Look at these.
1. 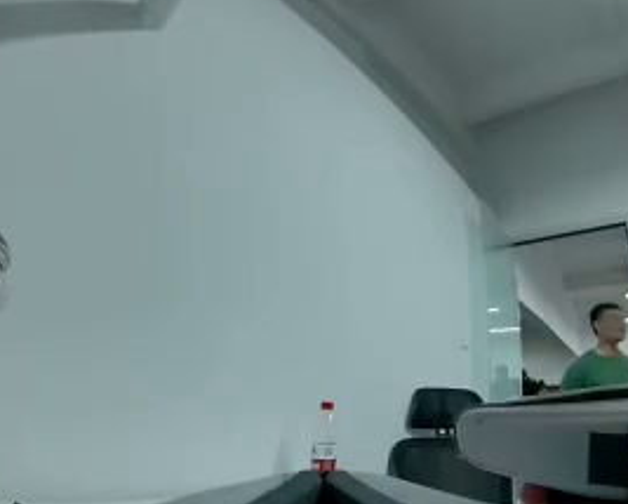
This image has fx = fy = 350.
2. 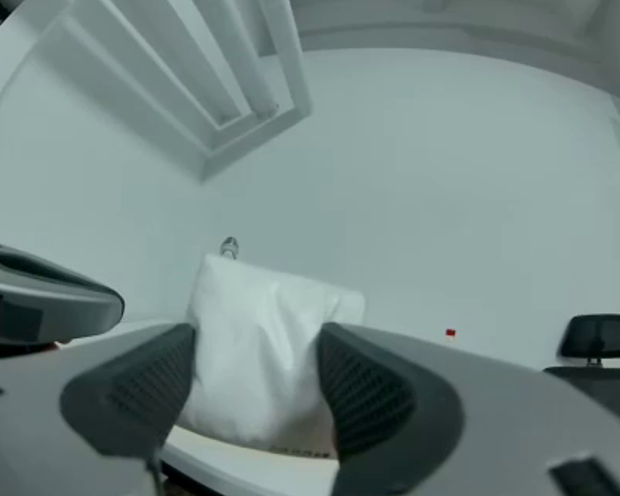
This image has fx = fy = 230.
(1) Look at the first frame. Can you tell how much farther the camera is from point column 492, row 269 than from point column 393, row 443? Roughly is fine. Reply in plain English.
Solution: by 3 ft
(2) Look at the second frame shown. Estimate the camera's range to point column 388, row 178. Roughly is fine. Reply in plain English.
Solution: 3 ft or so.
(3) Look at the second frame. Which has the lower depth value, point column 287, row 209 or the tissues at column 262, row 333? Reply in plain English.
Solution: The closer one is the tissues at column 262, row 333.
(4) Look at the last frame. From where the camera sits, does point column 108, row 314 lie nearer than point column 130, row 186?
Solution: yes
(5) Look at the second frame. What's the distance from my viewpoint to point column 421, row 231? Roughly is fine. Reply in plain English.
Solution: It's about 3 ft away.
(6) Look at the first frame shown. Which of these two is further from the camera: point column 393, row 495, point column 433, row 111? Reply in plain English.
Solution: Point column 433, row 111 is further.
